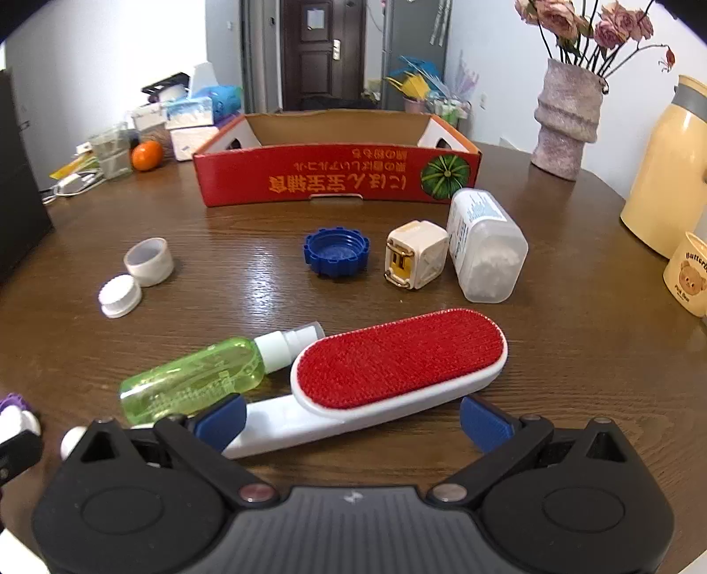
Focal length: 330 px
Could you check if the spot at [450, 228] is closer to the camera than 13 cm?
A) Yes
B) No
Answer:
B)
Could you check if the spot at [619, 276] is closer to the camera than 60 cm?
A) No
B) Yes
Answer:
B)
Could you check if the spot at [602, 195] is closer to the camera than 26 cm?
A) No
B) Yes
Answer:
A)
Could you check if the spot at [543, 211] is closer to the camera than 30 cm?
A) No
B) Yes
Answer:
A)
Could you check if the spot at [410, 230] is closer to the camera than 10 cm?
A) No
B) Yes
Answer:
A)
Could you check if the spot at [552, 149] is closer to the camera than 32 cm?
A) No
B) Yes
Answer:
A)
